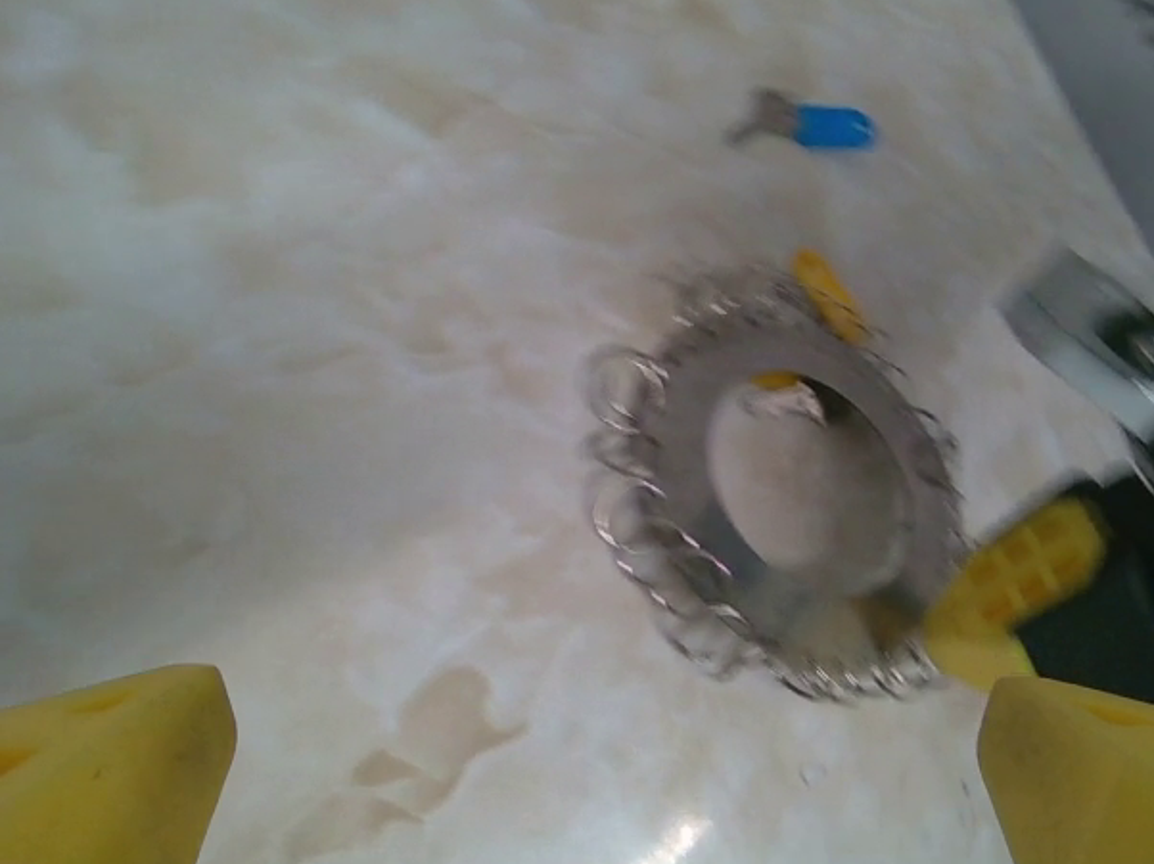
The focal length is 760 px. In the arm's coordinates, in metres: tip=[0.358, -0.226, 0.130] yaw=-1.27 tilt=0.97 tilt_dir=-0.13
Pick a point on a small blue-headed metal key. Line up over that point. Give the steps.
Small blue-headed metal key: pixel (815, 127)
Going straight down, the gripper lands at: (363, 726)
Error right in the picture ≈ 0.171 m
Error up in the picture ≈ 0.263 m
Picture right, in the arm's axes = (cos(yaw), sin(yaw)) = (cos(-1.27), sin(-1.27)) = (0.296, -0.955)
Picture up, in the arm's axes = (-sin(yaw), cos(yaw)) = (0.955, 0.296)
Move = error right × picture right + error up × picture up = 0.171 × (0.296, -0.955) + 0.263 × (0.955, 0.296) = (0.302, -0.085) m
New position = tip + move = (0.358, -0.226) + (0.302, -0.085) = (0.660, -0.311) m
Distance to move = √(0.302² + (-0.085)²) = 0.314 m
Lined up to begin with (within 0.02 m)? 0.314 ≥ 0.02, so no
